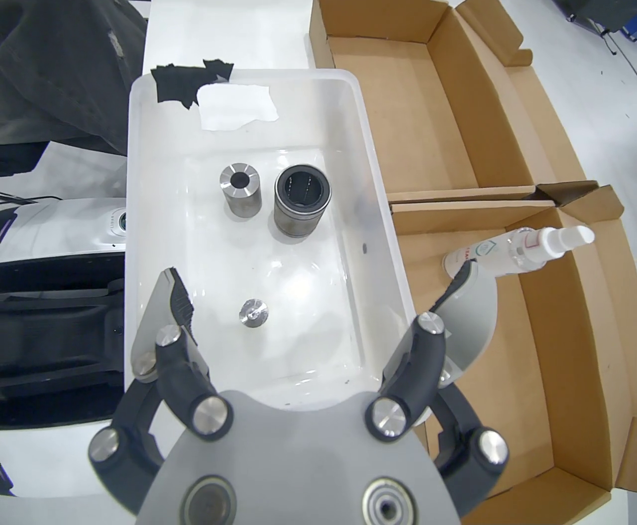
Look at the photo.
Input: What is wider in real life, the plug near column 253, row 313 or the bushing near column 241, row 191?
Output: bushing
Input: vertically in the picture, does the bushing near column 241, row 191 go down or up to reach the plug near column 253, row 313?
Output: down
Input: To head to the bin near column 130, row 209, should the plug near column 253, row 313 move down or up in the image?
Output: up
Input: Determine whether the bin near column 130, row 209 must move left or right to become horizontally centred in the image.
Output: right
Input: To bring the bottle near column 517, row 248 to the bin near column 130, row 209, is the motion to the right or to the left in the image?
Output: left
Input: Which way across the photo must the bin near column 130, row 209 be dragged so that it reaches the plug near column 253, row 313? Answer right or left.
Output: right
